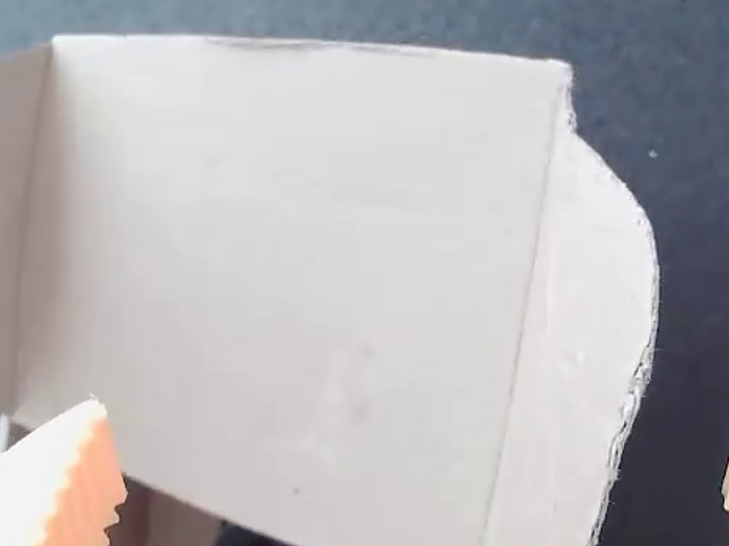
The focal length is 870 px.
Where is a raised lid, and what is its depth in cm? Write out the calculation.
Location: (291, 291)
Edges: (262, 533), (287, 41)
Size in pixels = √((287 − 262)² + (533 − 41)²) = 493 px
Actual size ≈ 12.3 cm
Distance from the camera = focal length × actual size ÷ size in pixels = 870 × 12.3 ÷ 493 = 21.7 cm
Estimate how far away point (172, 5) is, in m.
0.381
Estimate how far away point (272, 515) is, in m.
0.209
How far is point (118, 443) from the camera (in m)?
0.229
